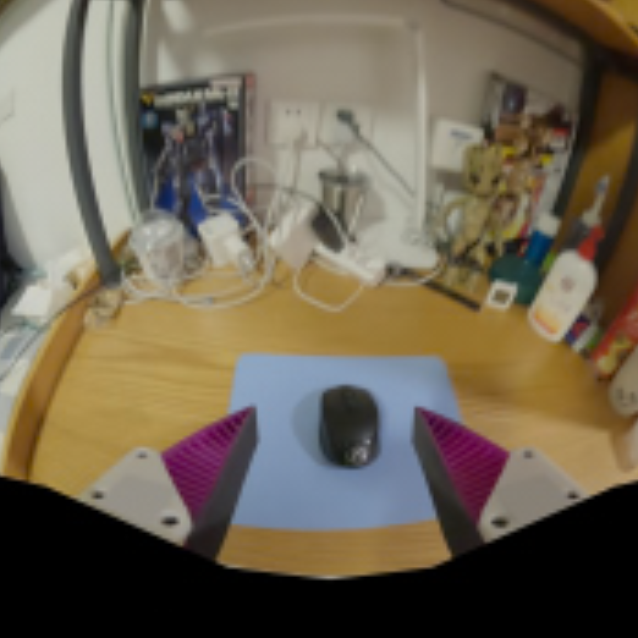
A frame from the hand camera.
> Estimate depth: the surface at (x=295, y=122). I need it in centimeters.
Its depth is about 48.5 cm.
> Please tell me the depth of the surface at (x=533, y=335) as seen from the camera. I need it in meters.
That's 0.441 m.
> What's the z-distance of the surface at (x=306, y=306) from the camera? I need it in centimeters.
The camera is 47.2 cm from the surface at (x=306, y=306).
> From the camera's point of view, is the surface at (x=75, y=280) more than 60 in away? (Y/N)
N
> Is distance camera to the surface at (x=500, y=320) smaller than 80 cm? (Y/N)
Y
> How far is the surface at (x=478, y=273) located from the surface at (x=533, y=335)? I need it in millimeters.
Straight line: 146 mm.
